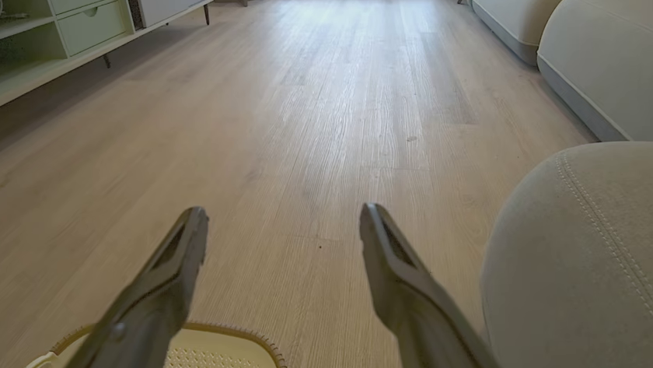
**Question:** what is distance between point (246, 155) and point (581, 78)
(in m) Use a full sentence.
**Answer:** Point (246, 155) and point (581, 78) are 1.01 m apart.

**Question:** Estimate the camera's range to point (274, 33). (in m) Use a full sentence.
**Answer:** Point (274, 33) has a depth from the camera of 2.28 m.

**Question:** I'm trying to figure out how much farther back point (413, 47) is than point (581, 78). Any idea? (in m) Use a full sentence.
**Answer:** Along the viewing axis, point (413, 47) lies beyond point (581, 78) by 0.79 m.

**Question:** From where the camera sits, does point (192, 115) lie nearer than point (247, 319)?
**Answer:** No

